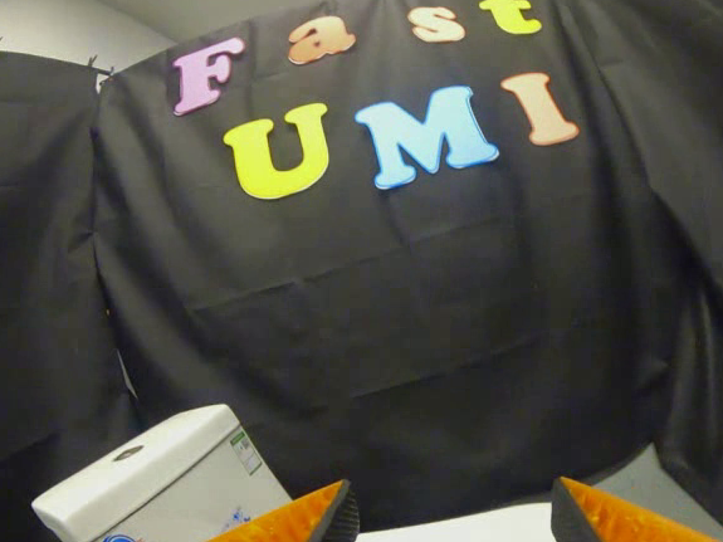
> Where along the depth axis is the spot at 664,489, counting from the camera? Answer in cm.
The camera is 78.4 cm from the spot at 664,489.
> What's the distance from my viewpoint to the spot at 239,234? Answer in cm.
Depth: 113.9 cm.
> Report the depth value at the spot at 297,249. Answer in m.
That's 1.138 m.
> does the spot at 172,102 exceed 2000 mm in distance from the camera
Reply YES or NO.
NO
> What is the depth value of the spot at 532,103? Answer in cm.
Looks like 107.6 cm.
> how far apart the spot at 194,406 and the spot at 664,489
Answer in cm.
Somewhere around 147.9 cm.
